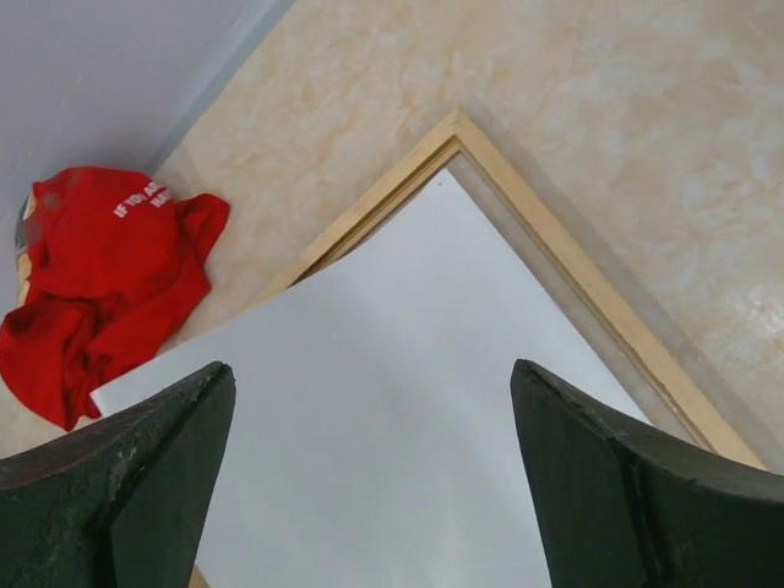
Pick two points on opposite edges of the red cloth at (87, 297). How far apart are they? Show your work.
True size ≈ 13.8 cm
Opposite edges: (30, 283), (183, 321)
Size in pixels = √((183 − 30)² + (321 − 283)²) = 158 px
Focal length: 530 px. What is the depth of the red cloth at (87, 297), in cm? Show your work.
Depth = focal length × true size / size in pixels = 530 × 13.8 / 158 = 46.3 cm
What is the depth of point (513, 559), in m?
0.346
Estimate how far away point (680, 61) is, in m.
0.326
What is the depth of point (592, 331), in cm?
33.3
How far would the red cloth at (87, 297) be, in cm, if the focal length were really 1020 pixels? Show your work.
Depth = focal length × true size / size in pixels = 1020 × 13.8 / 158 = 89.1 cm
